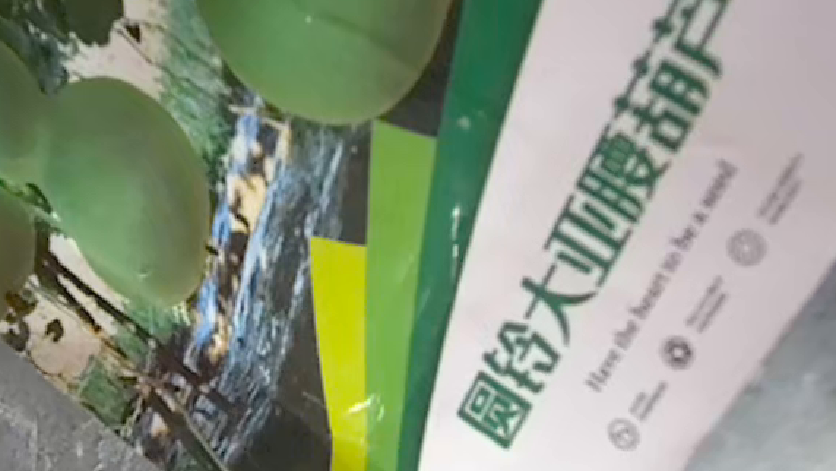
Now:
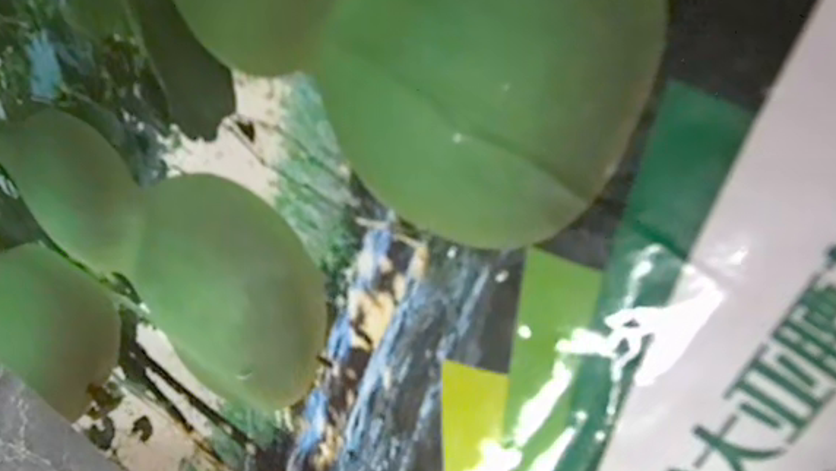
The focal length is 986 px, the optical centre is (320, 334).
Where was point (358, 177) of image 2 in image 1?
[228, 67]
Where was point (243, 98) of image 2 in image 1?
[129, 2]
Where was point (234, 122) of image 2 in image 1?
[123, 25]
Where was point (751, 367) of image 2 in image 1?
[563, 217]
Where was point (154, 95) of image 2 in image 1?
[54, 6]
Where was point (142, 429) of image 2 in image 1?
[54, 330]
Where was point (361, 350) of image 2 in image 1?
[241, 233]
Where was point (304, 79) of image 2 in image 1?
out of view
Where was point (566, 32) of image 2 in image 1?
out of view
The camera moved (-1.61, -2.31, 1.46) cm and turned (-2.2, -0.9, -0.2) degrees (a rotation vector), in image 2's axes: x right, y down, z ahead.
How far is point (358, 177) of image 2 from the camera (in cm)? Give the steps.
In image 1: (228, 67)
Lens distortion: small, but non-square pixels can throw off triangulation
Depth ≈ 13.1 cm
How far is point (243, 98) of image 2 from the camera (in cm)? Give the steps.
In image 1: (129, 2)
Lens distortion: small, but non-square pixels can throw off triangulation
Depth ≈ 13.6 cm
